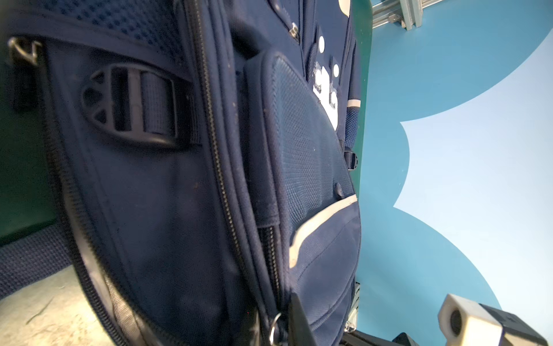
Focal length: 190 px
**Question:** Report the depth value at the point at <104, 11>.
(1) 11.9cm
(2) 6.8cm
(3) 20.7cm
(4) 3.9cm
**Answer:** (2)

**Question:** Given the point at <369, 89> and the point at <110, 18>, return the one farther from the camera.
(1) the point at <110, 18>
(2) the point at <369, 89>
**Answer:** (2)

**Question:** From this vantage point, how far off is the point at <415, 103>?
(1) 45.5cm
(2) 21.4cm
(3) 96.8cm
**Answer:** (1)

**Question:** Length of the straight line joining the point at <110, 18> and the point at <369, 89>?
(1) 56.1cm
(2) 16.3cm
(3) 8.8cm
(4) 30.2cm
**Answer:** (1)

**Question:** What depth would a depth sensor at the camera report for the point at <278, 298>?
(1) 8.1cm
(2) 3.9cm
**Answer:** (1)

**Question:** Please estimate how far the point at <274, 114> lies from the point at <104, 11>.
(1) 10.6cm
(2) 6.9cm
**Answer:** (2)

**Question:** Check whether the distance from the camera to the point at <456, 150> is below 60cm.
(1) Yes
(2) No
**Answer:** (1)

